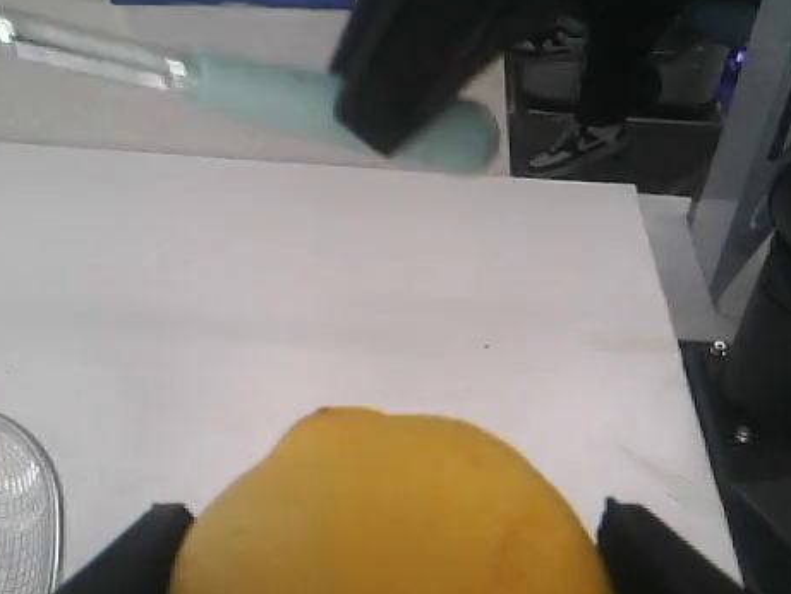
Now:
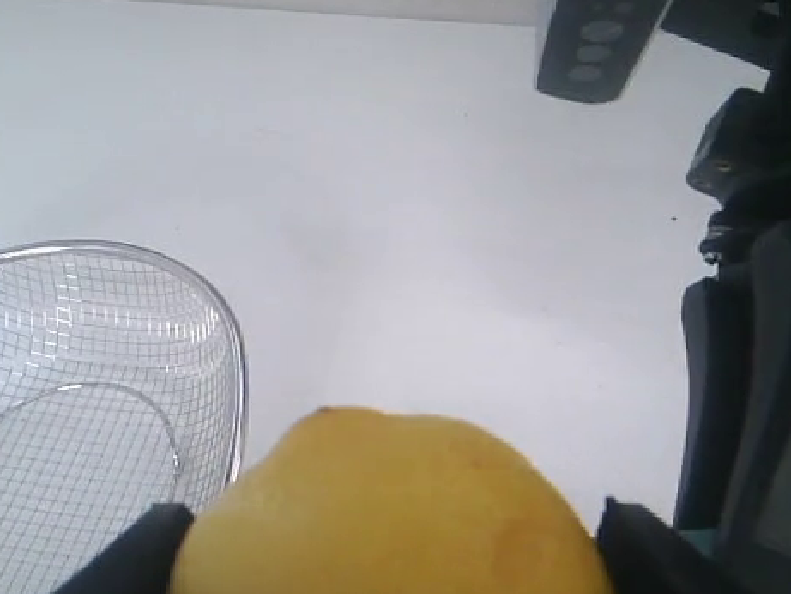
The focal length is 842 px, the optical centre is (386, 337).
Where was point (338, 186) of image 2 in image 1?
[176, 322]
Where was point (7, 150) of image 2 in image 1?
out of view
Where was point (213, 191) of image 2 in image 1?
[49, 331]
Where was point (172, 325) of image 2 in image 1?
out of view
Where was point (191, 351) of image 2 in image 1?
[12, 502]
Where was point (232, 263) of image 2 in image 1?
[65, 404]
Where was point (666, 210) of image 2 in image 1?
[480, 337]
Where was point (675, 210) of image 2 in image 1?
[488, 337]
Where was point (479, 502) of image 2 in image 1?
moved
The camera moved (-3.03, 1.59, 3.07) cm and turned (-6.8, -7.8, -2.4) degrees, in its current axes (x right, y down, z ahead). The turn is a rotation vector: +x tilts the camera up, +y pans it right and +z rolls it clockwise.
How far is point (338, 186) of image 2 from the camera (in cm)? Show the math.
In image 1: (176, 322)
Lens distortion: small
Without the rotation = (176, 322) rotated by (6.8, 7.8, 2.4) degrees = (296, 216)
Shift in x = 296 - 338 = -42 px
Pixels from centre = 296 - 386 = -90 px
Depth = (focal length * move right - pixels from centre * move ahead) / shift = (842 * (-3.03) - (-90) * 3.07) / (-42) = (-2551.26 - (-276.3)) / (-42) = -2274.96 / (-42) = 54.2 cm
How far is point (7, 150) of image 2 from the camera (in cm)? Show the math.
In image 1: out of view, so can't triangulate
Depth ≈ 59.0 cm
